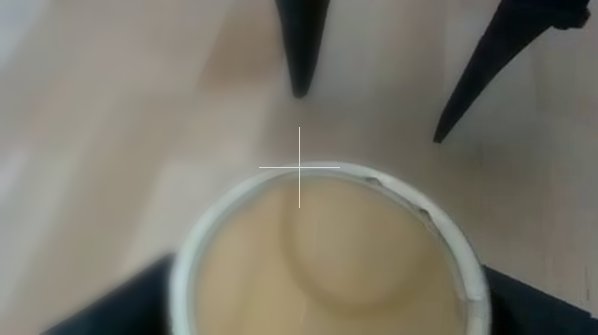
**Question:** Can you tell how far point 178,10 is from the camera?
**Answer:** 325 mm

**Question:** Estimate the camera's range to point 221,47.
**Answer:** 299 mm

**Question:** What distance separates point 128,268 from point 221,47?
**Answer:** 156 mm

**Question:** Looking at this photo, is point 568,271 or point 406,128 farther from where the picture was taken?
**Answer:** Point 406,128

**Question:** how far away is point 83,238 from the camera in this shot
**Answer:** 220 mm

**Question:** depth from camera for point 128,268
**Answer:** 209 mm

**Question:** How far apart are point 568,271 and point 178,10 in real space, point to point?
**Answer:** 279 mm

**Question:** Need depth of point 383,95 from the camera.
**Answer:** 267 mm

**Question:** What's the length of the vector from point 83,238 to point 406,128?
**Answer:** 175 mm

